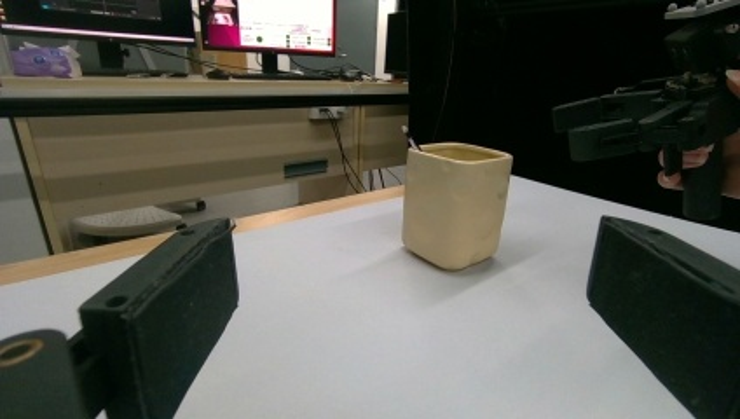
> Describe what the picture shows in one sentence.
A cream cup-like container stands on a white tabletop between two gripper jaws, with another gripper held by a hand on the right and monitors on a desk behind.
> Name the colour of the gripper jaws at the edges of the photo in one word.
Black
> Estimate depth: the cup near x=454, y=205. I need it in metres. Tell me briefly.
Estimated at 0.337 m.
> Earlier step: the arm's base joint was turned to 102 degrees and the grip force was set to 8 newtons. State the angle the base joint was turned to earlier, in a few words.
102 degrees
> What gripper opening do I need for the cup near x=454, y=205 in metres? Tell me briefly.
Around 0.099 m, I'd say.
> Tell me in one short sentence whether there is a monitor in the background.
Yes, there is a monitor in the background.
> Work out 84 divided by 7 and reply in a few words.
It is 12
